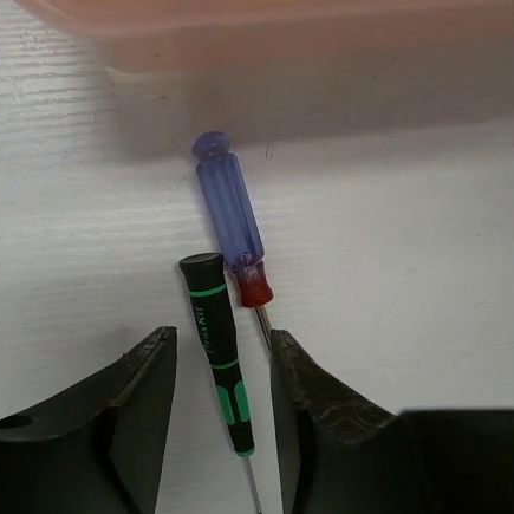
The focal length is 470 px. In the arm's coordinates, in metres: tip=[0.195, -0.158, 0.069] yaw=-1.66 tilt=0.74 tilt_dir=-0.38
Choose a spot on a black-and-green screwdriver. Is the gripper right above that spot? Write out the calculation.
Black-and-green screwdriver: at (215, 343)
Going straight down, the gripper lands at: (198, 309)
Error right in the picture ~ 0.006 m
Error up in the picture ~ -0.015 m
Picture right, in the arm's axes = (cos(yaw), sin(yaw)) = (cos(-1.66), sin(-1.66)) = (-0.089, -0.996)
Picture up, in the arm's axes = (-sin(yaw), cos(yaw)) = (0.996, -0.089)
Move = error right * picture right + error up * picture up = 0.006 * (-0.089, -0.996) + (-0.015) * (0.996, -0.089) = (-0.015, -0.005) m
New position = tip + move = (0.195, -0.158) + (-0.015, -0.005) = (0.180, -0.163) m
Distance to move = sqrt((-0.015)**2 + (-0.005)**2) = 0.016 m
Lined up (within 0.02 m)? 0.016 < 0.02, so yes
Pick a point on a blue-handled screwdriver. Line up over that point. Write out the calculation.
Blue-handled screwdriver: at (228, 219)
Going straight down, the gripper lands at: (198, 309)
Error right in the picture ~ 0.013 m
Error up in the picture ~ 0.036 m
Picture right, in the arm's axes = (cos(yaw), sin(yaw)) = (cos(-1.66), sin(-1.66)) = (-0.089, -0.996)
Picture up, in the arm's axes = (-sin(yaw), cos(yaw)) = (0.996, -0.089)
Move = error right * picture right + error up * picture up = 0.013 * (-0.089, -0.996) + 0.036 * (0.996, -0.089) = (0.035, -0.016) m
New position = tip + move = (0.195, -0.158) + (0.035, -0.016) = (0.230, -0.174) m
Distance to move = sqrt(0.035**2 + (-0.016)**2) = 0.038 m
Lined up before the move (within 0.02 m)? 0.038 >= 0.02, so no
